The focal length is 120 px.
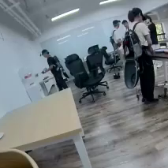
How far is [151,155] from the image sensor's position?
1024 mm

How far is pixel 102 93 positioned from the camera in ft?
9.962

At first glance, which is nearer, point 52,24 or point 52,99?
point 52,99

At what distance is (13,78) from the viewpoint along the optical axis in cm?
205.6

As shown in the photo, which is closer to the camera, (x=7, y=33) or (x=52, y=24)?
(x=7, y=33)

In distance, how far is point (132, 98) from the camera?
232.9 centimetres

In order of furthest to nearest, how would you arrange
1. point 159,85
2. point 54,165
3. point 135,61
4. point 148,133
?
point 159,85 → point 135,61 → point 148,133 → point 54,165

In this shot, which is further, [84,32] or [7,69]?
[84,32]

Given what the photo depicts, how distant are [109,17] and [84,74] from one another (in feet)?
12.395

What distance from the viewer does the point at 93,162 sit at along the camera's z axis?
1.093 meters

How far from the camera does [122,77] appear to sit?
388.2 cm

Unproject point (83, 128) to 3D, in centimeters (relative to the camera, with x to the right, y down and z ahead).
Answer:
(0.7, 68.7, 180.6)

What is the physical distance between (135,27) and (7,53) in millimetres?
2356

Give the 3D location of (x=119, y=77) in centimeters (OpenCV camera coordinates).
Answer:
(112.0, -21.7, 394.5)

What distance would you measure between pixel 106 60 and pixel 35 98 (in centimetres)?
339.8

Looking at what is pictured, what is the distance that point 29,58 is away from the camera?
12.355 ft

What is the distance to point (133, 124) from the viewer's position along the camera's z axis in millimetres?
1575

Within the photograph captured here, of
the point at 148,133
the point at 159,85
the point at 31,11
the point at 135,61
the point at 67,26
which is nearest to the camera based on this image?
the point at 148,133

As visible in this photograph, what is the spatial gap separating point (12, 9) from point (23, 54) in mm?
1312

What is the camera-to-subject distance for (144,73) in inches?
74.04

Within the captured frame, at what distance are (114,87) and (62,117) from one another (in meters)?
2.581

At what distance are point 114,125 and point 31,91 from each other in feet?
6.084

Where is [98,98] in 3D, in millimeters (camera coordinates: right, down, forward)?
(352, 321, 2834)
